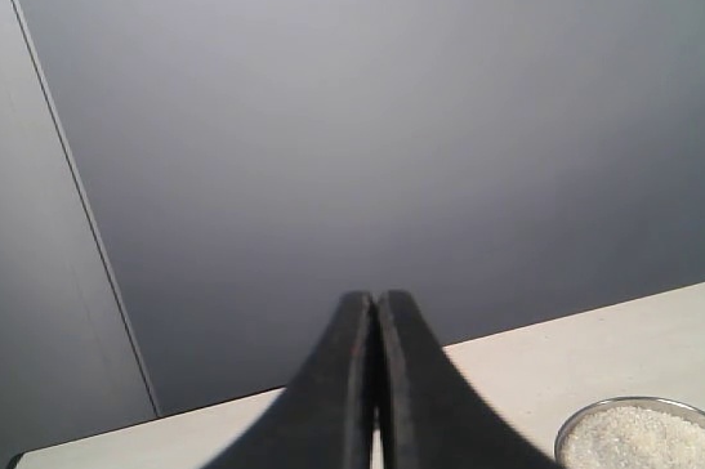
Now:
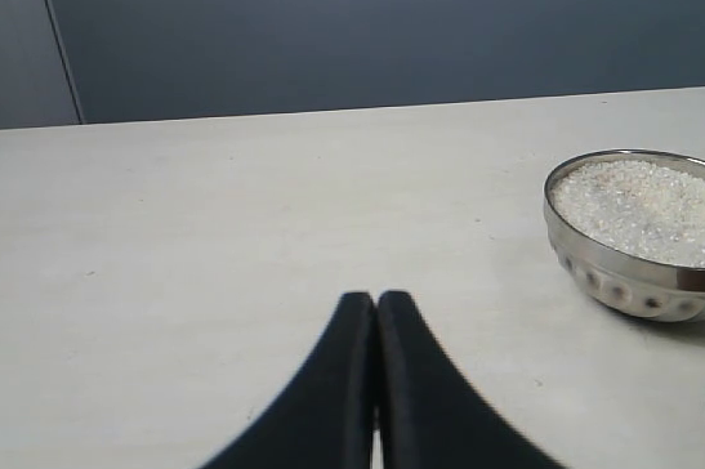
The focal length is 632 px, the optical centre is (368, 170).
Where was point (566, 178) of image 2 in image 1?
[571, 434]
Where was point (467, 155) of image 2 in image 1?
[492, 398]
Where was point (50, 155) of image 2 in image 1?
[144, 457]
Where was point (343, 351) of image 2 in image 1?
on the gripper
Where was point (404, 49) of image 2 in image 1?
[421, 279]
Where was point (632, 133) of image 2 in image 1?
[627, 351]
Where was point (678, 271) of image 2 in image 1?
out of view
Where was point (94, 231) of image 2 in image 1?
out of view
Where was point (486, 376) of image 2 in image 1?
out of view
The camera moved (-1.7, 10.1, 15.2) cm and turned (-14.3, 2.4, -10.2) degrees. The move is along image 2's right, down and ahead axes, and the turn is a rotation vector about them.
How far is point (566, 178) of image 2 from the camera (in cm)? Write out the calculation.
In image 1: (571, 434)
Lens distortion: small
Without the rotation = (571, 434) rotated by (14.3, -2.4, 10.2) degrees = (496, 288)
Shift in y = 288 - 178 = 110 px
Pixels from centre = 288 - 170 = 118 px
Depth = (focal length * move down - pixels from centre * move ahead) / shift = (632 * 10.1 - 118 * 15.2) / 110 = (6383.2 - 1793.6) / 110 = 4589.6 / 110 = 41.7 cm
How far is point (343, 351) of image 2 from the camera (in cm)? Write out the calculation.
In image 1: it moves with the camera, so can't triangulate
Depth ≈ 9.2 cm
